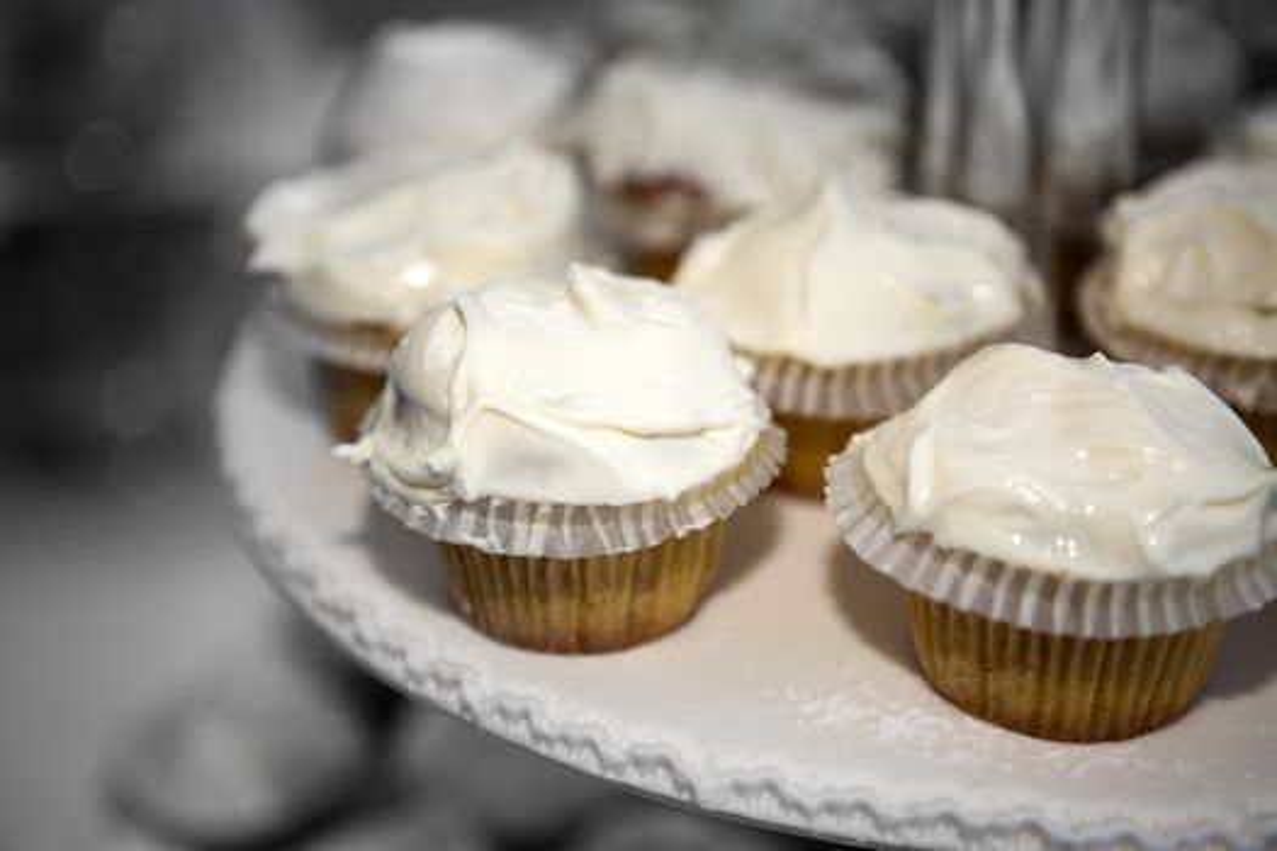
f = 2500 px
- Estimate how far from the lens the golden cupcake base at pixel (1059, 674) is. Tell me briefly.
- 40.4 cm from the camera.
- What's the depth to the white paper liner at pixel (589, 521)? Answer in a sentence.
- I'd say 41.7 cm.
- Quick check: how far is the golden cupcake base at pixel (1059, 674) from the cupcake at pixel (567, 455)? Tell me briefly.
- About 8.8 cm.
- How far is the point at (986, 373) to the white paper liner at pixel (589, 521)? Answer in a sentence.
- I'd say 7.1 cm.
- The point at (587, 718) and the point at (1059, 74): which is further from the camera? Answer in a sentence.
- That's the point at (1059, 74).
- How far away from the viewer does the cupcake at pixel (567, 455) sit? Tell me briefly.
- Close to 41.2 cm.
